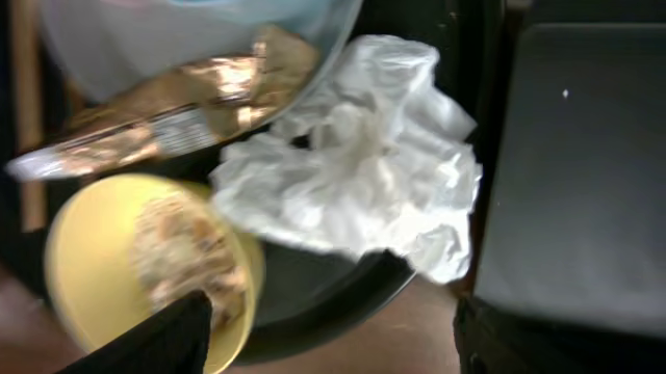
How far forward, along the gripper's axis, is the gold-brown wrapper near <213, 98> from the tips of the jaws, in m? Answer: The gold-brown wrapper near <213, 98>: 0.103m.
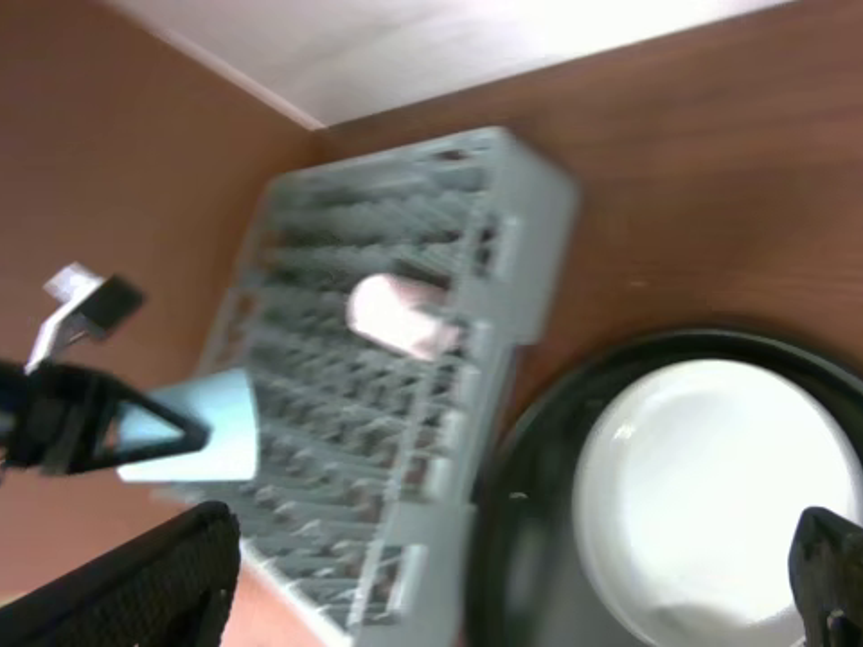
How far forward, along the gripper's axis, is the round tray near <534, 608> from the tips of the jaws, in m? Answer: The round tray near <534, 608>: 0.246m.
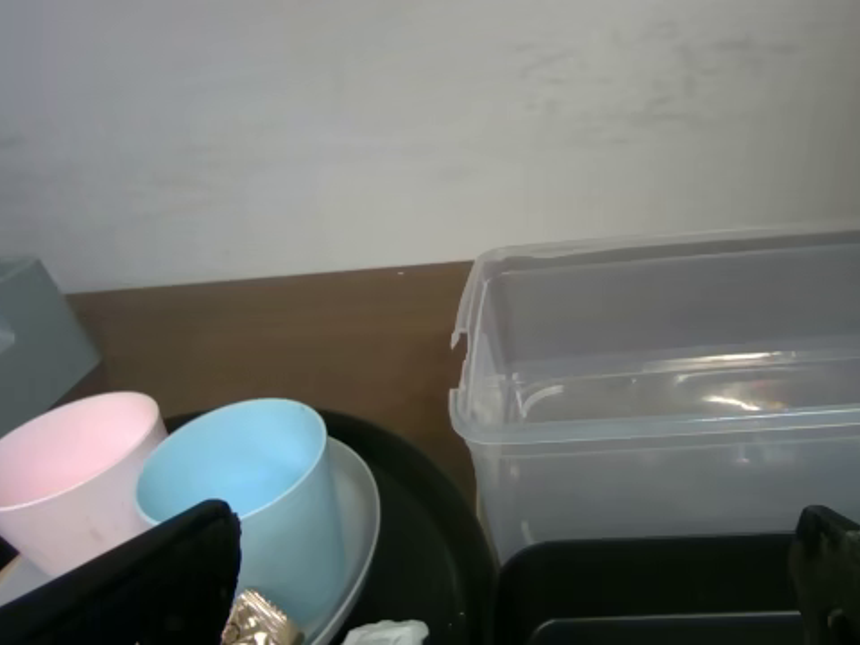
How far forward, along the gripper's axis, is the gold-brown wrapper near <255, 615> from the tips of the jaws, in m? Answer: The gold-brown wrapper near <255, 615>: 0.090m.
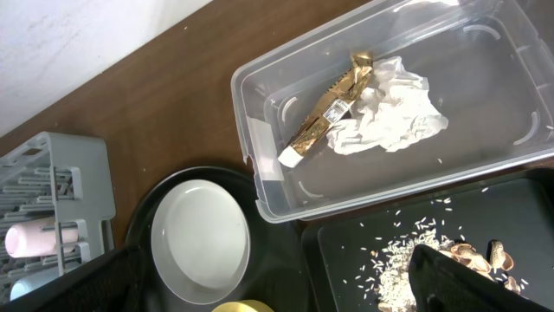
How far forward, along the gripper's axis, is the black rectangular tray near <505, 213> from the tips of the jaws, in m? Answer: The black rectangular tray near <505, 213>: 0.174m.
